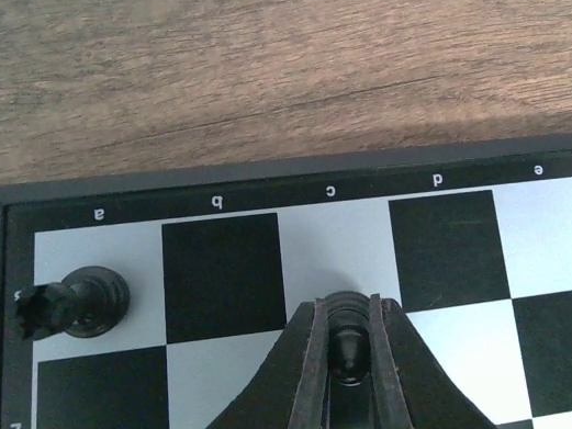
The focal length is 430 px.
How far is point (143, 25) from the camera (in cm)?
14.6
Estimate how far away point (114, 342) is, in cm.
11.0
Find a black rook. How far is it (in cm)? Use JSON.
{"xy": [73, 304], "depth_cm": 9.0}
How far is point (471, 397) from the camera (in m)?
0.12
